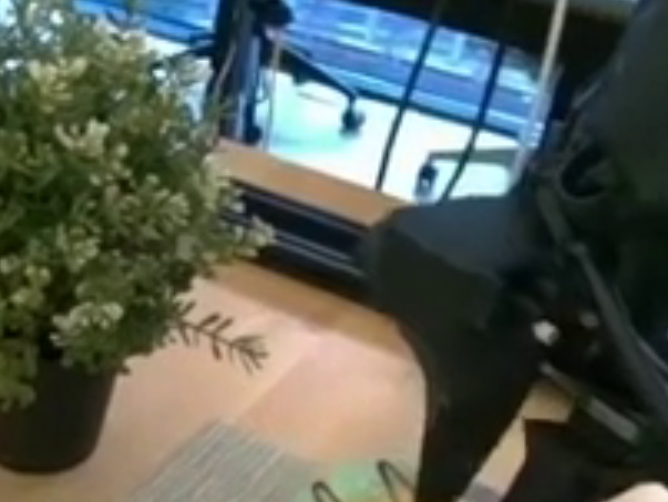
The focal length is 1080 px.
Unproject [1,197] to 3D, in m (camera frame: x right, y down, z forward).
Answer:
(-0.132, -0.022, 0.417)

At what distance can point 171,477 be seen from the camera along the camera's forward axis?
20.79 inches

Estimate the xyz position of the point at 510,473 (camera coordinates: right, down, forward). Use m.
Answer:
(0.091, 0.119, 0.584)

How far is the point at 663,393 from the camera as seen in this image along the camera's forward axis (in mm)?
335

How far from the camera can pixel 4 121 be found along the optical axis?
1.394ft

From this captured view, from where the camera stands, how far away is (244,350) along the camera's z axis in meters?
0.61

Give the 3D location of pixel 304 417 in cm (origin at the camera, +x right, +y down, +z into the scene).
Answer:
(-1.8, 9.3, 60.0)

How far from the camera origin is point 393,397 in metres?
0.64

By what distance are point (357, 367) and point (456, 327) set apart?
0.28 metres

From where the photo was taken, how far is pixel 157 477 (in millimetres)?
526

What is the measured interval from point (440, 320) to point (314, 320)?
32.5cm

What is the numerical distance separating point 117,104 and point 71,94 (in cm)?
1.9

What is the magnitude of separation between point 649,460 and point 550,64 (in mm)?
648

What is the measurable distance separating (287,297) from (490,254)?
0.37m

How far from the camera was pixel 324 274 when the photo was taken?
2.427ft

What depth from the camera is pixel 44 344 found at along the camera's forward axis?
1.485ft

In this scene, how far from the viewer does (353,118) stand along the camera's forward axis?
3433 mm
